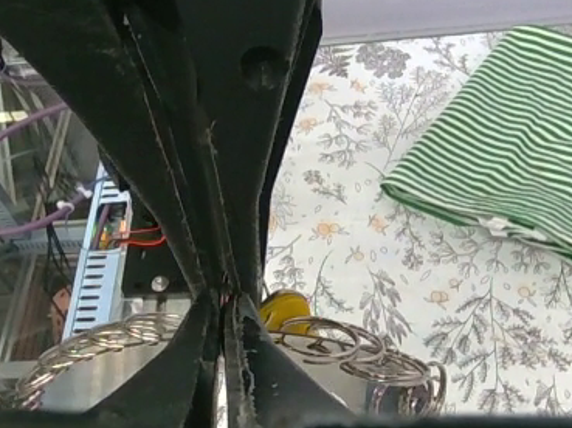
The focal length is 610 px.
[request] Which object, the spot at (526, 100) or the spot at (213, 58), has more distance to the camera?
[reply] the spot at (526, 100)
[request] Which object, the spot at (434, 50) or the spot at (465, 155), has more distance to the camera?
[reply] the spot at (434, 50)
[request] Which object, the spot at (166, 124) or the spot at (340, 143), has more distance to the camera?
[reply] the spot at (340, 143)
[request] How far away does the spot at (6, 101) sit from the point where this was shot (m)?
[reply] roughly 0.711 m
